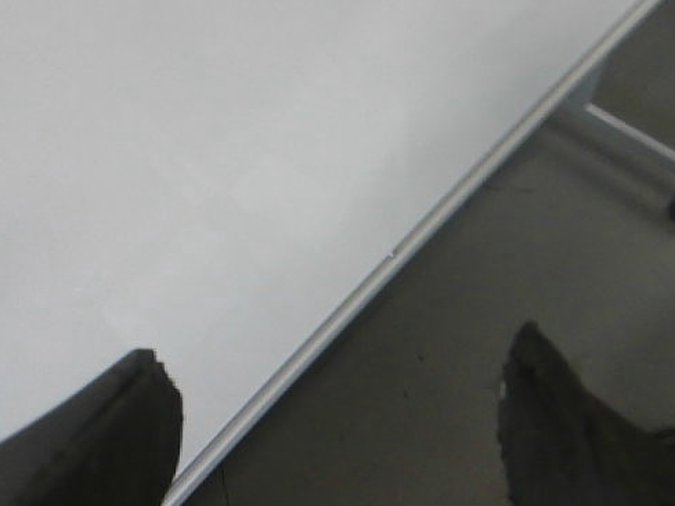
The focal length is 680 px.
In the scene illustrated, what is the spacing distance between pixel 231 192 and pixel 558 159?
104.4cm

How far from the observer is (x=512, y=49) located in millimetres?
500

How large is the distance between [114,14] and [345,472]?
91.5 centimetres

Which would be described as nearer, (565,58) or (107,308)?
(107,308)

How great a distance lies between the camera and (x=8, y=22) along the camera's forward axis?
30.7 cm

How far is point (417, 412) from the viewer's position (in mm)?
1133

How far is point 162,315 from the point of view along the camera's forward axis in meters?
0.397

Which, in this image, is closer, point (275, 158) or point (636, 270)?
point (275, 158)

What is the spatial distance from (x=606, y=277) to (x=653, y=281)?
7.8 centimetres

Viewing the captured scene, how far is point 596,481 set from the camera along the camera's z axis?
0.273ft

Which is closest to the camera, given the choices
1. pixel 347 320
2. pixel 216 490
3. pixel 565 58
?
pixel 347 320

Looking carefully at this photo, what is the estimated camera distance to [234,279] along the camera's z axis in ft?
1.372

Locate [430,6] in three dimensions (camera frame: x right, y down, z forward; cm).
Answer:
(6.1, -16.1, 44.3)

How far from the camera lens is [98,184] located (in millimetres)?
352

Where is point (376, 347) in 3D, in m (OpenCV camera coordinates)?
(0.069, 0.165, 1.183)

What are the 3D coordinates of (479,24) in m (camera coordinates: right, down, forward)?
(0.099, -0.160, 0.473)

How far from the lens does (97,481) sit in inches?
3.48

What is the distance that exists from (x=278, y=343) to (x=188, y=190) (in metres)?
0.129

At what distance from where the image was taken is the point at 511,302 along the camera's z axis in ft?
3.932

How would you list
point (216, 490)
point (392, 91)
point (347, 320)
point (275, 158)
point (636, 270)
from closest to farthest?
point (275, 158)
point (392, 91)
point (347, 320)
point (216, 490)
point (636, 270)

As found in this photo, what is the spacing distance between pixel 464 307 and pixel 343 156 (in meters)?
0.807

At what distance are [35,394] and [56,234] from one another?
89 mm
